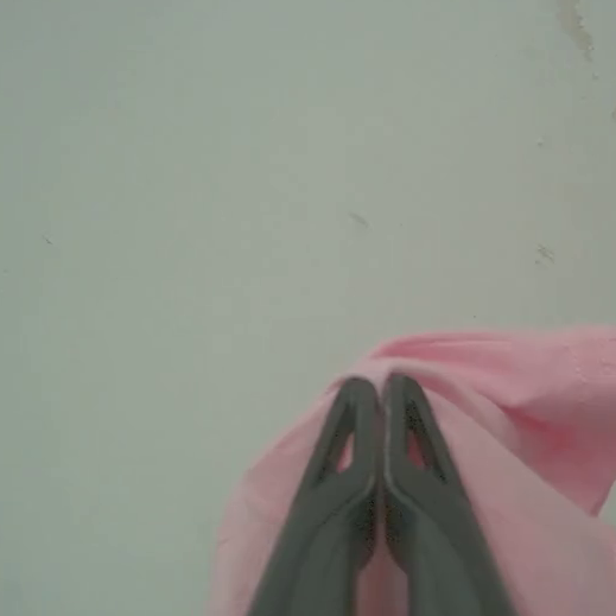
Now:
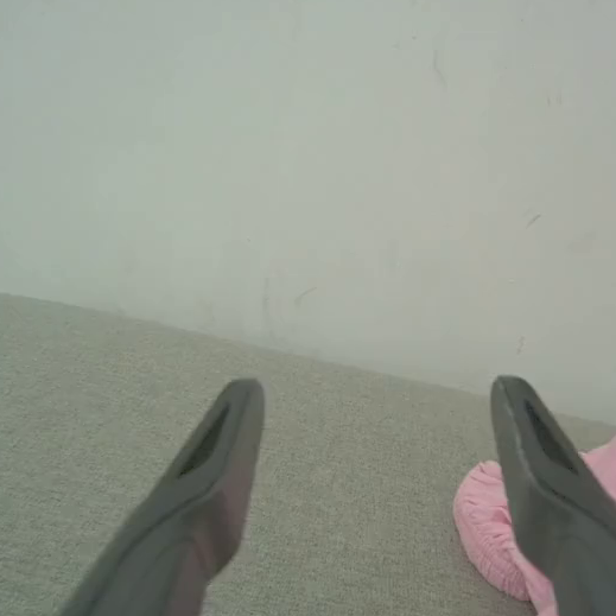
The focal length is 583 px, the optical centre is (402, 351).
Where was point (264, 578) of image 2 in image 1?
out of view
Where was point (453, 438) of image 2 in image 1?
out of view
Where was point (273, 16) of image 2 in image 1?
[197, 532]
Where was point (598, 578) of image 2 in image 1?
on the gripper
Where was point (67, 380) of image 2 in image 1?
out of view
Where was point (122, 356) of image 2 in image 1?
out of view
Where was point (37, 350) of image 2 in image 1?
out of view
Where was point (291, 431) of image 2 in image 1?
out of view
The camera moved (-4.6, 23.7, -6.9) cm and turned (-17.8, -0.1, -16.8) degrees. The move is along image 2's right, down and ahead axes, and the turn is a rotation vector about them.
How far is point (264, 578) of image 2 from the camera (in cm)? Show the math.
In image 1: out of view, so can't triangulate
Estimated depth ≈ 25.2 cm
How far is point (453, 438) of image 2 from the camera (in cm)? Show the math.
In image 1: out of view, so can't triangulate
Estimated depth ≈ 38.8 cm
